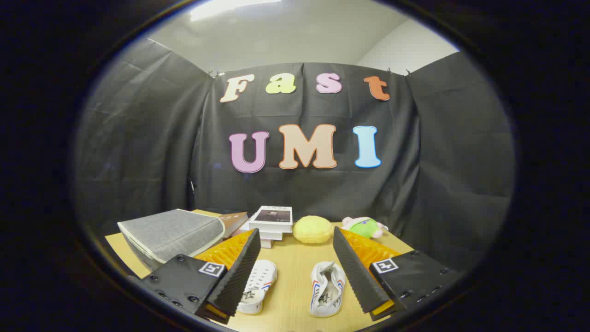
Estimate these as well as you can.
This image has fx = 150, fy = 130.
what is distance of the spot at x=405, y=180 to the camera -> 34.7 inches
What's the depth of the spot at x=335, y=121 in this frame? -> 40.3 inches
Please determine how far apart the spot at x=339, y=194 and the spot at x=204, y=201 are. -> 40.5 inches
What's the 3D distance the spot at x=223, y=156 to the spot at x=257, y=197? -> 17.7 inches
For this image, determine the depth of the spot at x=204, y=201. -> 39.8 inches
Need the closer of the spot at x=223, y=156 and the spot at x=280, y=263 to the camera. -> The spot at x=280, y=263
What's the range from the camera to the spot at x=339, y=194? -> 38.6 inches
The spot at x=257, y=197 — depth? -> 41.2 inches
